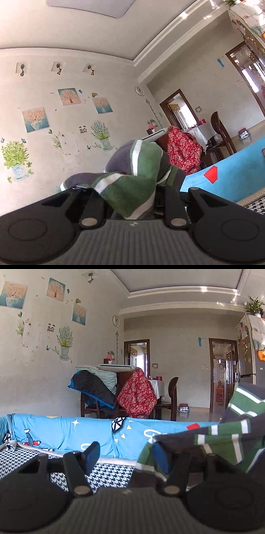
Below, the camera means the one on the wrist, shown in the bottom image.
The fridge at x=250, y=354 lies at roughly 161 centimetres from the camera.
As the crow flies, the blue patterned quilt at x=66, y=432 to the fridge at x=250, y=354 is 236 centimetres.
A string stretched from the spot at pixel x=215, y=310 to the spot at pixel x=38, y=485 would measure 363 centimetres.
